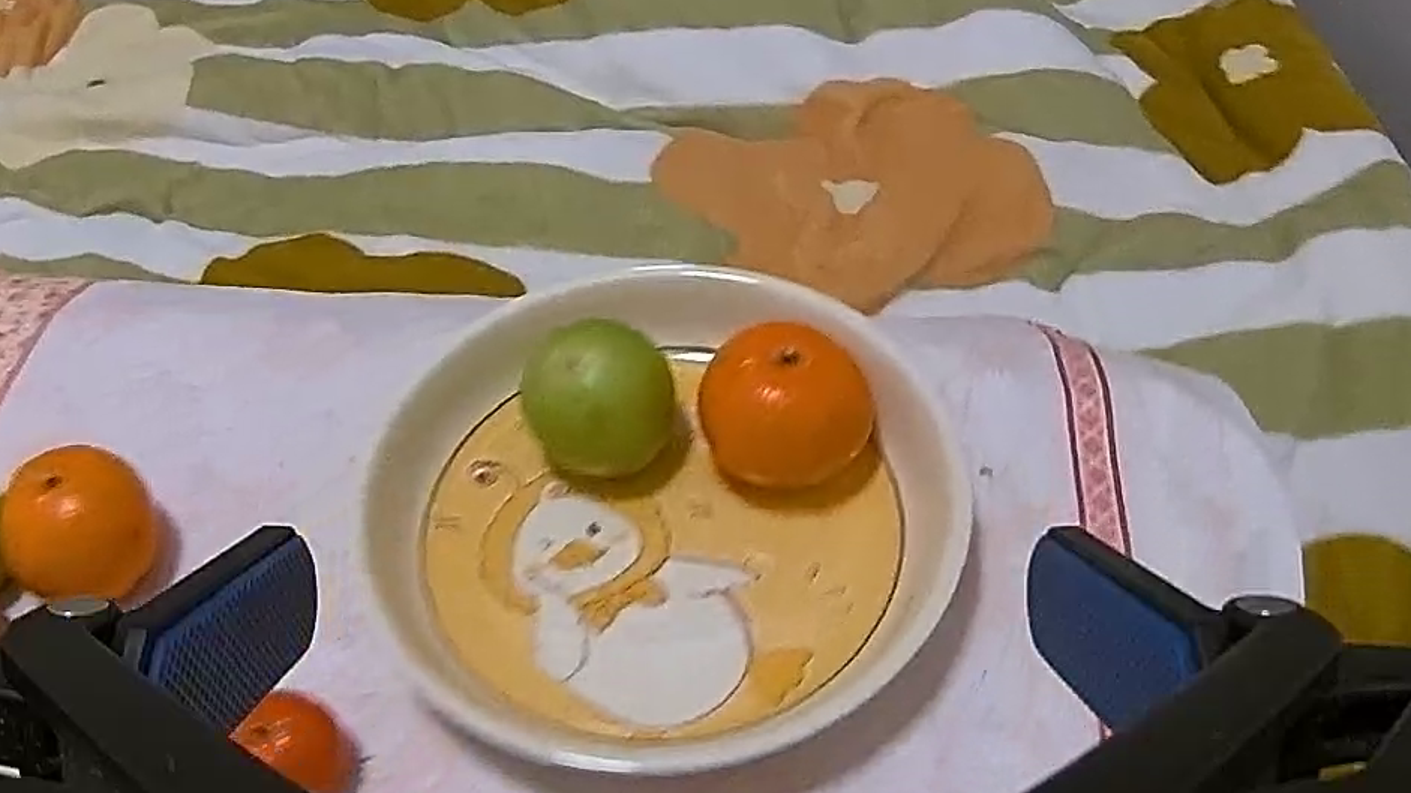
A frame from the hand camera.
breadth of the green fruit at pixel 600,402	51 mm.
real distance the striped quilt at pixel 949,57 to the green fruit at pixel 600,402	579 mm.
the green fruit at pixel 600,402 distance from lens	363 mm.
